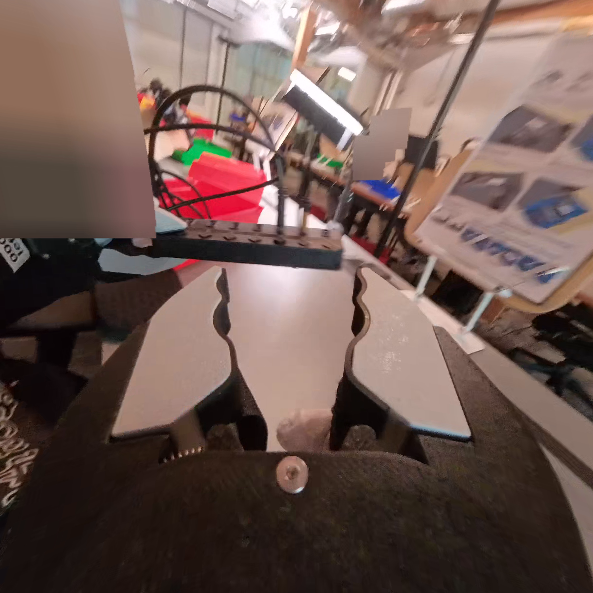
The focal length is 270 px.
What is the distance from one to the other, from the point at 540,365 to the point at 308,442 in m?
2.19

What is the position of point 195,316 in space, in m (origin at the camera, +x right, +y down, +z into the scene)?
(-0.035, 0.006, 0.093)

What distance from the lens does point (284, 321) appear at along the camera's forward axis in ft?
1.63

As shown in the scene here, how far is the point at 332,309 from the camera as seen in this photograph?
582mm

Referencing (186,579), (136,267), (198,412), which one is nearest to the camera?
(186,579)

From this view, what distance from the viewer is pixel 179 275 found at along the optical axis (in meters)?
0.52

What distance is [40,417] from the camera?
0.932 ft

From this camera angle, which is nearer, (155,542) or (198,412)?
(155,542)

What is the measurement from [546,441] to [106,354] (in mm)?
659

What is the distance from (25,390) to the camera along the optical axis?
0.31 metres

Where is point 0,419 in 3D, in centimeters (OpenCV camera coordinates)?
(-28.1, 11.5, 25.9)

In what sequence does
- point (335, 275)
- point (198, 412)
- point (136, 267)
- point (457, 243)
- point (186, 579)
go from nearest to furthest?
point (186, 579) → point (198, 412) → point (136, 267) → point (457, 243) → point (335, 275)

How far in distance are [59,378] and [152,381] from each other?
37.1 cm

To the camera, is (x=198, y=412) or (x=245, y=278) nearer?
(x=198, y=412)

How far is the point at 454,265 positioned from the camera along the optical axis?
1.869 ft

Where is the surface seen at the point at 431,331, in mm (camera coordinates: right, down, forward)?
(44, 11, 90)

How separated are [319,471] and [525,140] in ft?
2.34

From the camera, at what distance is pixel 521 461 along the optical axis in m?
0.06

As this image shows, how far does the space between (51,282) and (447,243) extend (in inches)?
26.47

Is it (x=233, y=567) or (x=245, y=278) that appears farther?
(x=245, y=278)

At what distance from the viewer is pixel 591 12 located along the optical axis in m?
3.15

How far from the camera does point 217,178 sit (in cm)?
100.0

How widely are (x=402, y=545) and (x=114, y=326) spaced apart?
15.69 inches
